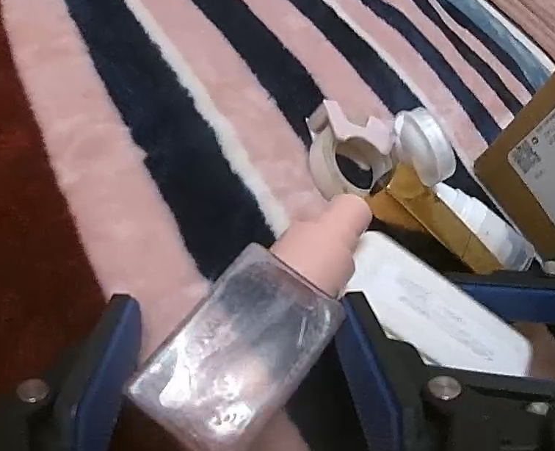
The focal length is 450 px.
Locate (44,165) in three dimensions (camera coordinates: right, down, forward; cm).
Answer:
(-8.0, -1.9, 13.8)

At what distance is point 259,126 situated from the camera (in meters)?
0.189

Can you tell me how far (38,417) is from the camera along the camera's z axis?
0.229 ft

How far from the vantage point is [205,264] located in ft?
0.482

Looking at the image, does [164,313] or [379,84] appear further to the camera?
[379,84]

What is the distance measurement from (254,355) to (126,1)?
0.194 meters

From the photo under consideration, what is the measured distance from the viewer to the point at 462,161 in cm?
24.1

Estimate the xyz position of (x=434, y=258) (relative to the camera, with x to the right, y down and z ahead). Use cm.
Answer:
(6.3, 1.4, 17.3)

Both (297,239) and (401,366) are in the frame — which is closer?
(401,366)

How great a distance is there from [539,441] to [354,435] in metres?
0.074

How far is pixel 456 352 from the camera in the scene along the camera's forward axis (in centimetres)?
13.9

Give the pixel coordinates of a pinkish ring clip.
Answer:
[346, 156]

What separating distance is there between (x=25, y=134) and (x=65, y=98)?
0.025m

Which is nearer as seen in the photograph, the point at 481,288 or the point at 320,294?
the point at 320,294

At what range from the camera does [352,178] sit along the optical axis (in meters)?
0.185

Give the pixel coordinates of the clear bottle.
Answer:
(236, 361)

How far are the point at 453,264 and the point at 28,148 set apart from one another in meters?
0.168

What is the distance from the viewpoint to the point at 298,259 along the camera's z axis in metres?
0.122

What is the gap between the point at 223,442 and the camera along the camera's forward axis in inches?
3.66
